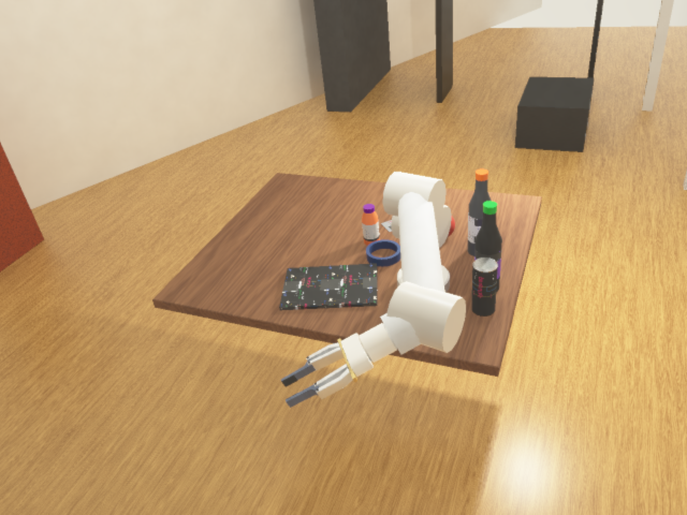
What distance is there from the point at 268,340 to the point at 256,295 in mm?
788

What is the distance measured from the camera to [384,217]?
178.0 cm

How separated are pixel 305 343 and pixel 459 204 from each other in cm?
82.1

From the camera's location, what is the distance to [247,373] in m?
2.147

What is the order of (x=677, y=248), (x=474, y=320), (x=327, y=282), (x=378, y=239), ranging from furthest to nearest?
(x=677, y=248), (x=378, y=239), (x=327, y=282), (x=474, y=320)

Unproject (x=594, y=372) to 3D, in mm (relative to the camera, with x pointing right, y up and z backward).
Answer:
(824, -380, -1997)

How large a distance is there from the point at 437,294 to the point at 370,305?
1.445 feet

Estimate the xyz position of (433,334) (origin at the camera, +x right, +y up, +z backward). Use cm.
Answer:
(14.7, -12.6, -99.4)

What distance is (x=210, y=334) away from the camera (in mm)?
2346

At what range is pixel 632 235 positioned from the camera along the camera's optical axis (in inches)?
102.78

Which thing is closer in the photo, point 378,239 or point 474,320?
point 474,320

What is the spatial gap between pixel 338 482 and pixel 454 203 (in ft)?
2.911

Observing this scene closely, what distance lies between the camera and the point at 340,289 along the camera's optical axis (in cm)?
149.8

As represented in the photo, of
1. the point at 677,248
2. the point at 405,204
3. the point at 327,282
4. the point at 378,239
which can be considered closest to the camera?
the point at 405,204

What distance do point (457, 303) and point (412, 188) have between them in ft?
1.153

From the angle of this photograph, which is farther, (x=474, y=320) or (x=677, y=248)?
(x=677, y=248)

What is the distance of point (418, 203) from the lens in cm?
124.2

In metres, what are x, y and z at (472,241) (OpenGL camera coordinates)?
(0.332, 0.040, -1.551)

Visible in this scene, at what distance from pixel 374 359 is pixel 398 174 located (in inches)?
18.19

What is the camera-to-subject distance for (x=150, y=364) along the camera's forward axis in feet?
7.342

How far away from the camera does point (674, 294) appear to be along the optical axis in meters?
2.274

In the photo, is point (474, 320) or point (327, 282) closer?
point (474, 320)

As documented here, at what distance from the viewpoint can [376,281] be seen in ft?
4.950
